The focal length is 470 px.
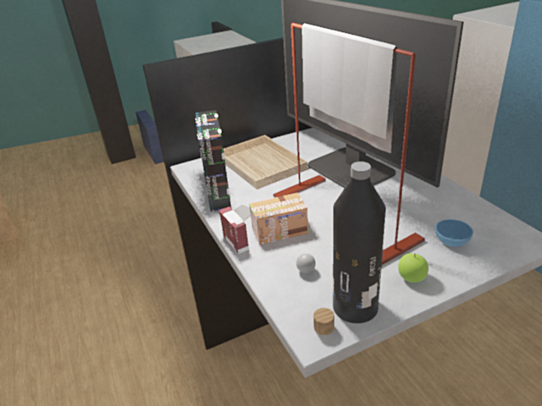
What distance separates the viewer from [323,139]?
60.62 inches

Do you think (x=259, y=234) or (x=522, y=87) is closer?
(x=259, y=234)

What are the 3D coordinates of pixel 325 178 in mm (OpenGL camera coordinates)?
(153, 68, -1304)

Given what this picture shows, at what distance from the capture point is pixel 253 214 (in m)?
1.07

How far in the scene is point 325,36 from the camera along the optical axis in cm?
96.2

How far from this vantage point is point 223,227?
1.11 metres

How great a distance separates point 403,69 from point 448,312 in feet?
4.37

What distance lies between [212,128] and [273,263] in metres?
0.37

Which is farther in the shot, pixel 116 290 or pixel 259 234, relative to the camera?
pixel 116 290

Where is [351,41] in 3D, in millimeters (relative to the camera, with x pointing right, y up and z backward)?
(157, 314, -902)

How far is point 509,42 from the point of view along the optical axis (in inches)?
78.28

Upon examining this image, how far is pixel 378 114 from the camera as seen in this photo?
0.91 metres

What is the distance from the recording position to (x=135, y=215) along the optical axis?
112.21 inches

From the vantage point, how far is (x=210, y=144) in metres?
1.12

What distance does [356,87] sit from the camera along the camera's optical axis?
0.94 m

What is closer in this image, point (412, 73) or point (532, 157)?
point (412, 73)

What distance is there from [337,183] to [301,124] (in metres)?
0.41

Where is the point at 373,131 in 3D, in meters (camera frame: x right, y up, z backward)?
(0.205, 0.144, -0.935)

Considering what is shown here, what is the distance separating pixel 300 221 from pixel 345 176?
0.29m

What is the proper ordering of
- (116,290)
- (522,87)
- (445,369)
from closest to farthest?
(445,369) → (522,87) → (116,290)

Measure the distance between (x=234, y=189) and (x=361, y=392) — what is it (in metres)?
0.96

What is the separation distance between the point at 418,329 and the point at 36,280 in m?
1.89

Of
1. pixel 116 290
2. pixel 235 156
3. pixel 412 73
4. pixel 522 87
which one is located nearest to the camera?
pixel 412 73
